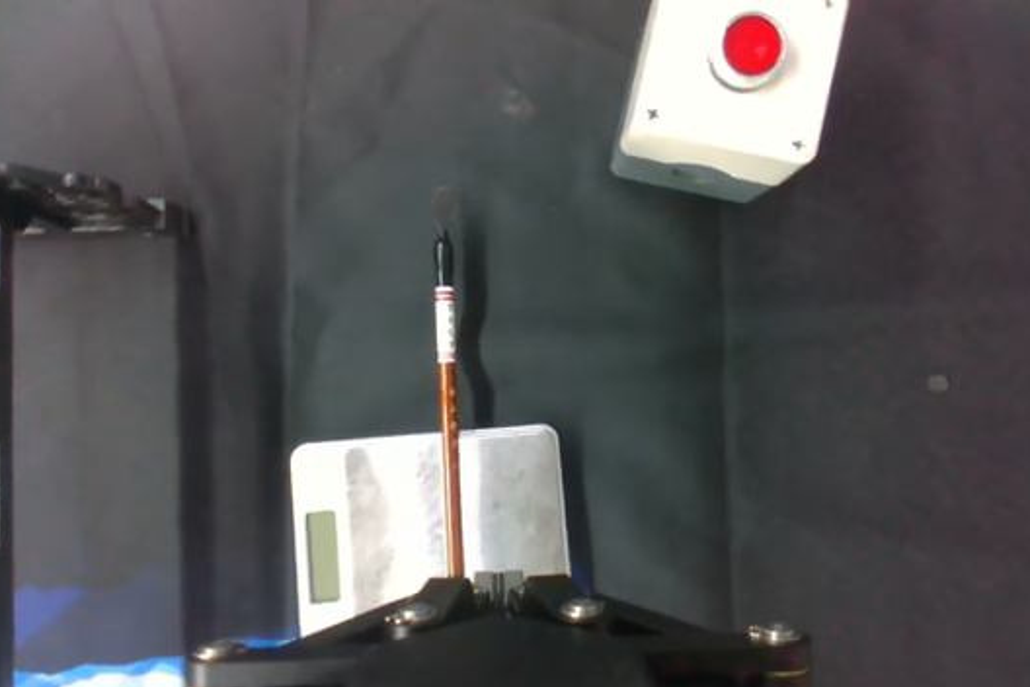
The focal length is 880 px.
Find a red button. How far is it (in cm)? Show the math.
Location: (753, 40)
Edges: (724, 45), (781, 45)
Apparent size = 781 - 724 = 57 px
Physical size ~ 2.2 cm
Depth = focal length * physical size / apparent size = 880 * 2.2 / 57 = 34.0 cm
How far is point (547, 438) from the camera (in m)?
0.420
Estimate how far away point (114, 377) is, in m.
0.426
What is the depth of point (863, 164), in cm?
44.2
